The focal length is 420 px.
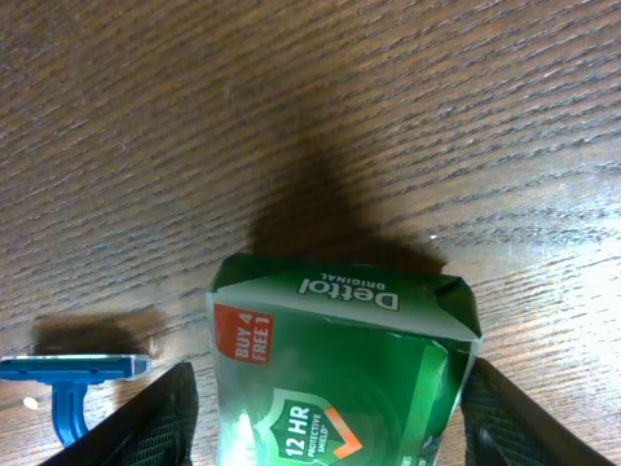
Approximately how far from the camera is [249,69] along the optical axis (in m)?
0.089

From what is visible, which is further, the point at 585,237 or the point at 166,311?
the point at 166,311

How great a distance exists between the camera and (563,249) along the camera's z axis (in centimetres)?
9.6

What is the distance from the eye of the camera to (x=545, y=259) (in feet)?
0.319

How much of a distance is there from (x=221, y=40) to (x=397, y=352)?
7.2 cm

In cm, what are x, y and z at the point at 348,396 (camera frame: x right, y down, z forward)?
(0.7, 3.2, 8.1)

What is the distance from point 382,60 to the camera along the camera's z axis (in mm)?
85

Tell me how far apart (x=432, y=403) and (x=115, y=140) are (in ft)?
0.296

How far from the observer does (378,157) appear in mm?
93

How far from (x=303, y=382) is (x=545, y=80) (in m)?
0.077

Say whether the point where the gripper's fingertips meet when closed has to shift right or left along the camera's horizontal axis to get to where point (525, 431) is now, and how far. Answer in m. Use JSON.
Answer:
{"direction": "right", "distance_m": 0.034}

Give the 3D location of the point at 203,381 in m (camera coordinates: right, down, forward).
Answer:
(-0.032, 0.044, 0.126)

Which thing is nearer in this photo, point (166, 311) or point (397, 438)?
point (397, 438)

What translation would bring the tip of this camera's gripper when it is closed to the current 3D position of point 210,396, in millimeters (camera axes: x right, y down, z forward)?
(-31, 16, 34)

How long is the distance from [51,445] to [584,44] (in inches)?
7.64

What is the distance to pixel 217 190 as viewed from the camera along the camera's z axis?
0.101 meters

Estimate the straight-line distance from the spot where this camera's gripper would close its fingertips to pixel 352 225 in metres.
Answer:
0.038

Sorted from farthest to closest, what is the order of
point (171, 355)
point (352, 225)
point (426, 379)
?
point (171, 355) → point (352, 225) → point (426, 379)

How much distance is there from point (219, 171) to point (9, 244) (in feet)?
0.215

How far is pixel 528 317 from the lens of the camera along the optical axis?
0.340ft

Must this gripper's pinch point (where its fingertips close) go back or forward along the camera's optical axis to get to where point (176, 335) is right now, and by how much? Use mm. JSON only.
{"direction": "forward", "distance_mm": 25}

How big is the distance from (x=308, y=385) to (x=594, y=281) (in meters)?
0.072

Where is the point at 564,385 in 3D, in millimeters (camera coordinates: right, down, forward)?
(68, 40, 110)

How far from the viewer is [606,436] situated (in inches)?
4.54

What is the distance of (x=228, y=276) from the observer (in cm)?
8.4

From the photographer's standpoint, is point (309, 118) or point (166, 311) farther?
point (166, 311)

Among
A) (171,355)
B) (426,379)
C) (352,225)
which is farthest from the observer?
(171,355)
